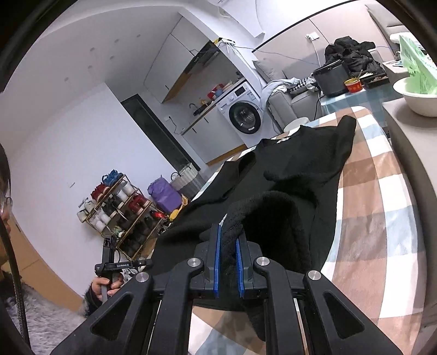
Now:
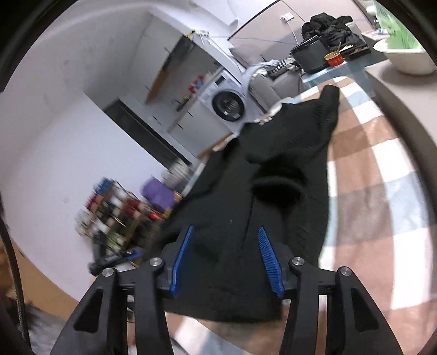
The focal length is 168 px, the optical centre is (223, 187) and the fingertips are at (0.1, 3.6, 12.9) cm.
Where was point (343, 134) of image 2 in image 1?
[354, 164]
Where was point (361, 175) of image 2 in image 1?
[365, 203]
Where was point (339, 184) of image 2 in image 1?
[345, 209]
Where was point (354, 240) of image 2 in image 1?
[352, 258]
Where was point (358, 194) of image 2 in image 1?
[361, 219]
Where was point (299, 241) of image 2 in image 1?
[302, 254]
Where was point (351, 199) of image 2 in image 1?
[354, 223]
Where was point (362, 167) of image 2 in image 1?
[367, 197]
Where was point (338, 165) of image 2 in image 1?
[347, 192]
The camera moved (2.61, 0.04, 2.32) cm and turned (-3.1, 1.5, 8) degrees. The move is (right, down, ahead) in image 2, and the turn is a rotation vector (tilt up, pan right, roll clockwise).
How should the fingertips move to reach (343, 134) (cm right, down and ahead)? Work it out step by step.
In image 1: (354, 164)
Lens distortion: too large to triangulate
Depth ≈ 20.9 cm
Right of the camera ≈ 19.3 cm
Down from the camera ≈ -8.6 cm
From the fingertips = (right, down, depth) - fingertips = (19.3, -8.6, 20.9) - (0.1, 3.6, 12.9) = (19.2, -12.2, 8.0) cm
Between the fingers? no
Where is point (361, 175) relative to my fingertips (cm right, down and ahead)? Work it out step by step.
In image 1: (365, 203)
Lens distortion: too large to triangulate
Depth ≈ 14.8 cm
Right of the camera ≈ 16.2 cm
Down from the camera ≈ -1.5 cm
From the fingertips = (right, down, depth) - fingertips = (16.2, -1.5, 14.8) - (0.1, 3.6, 12.9) = (16.1, -5.1, 1.9) cm
Between the fingers? no
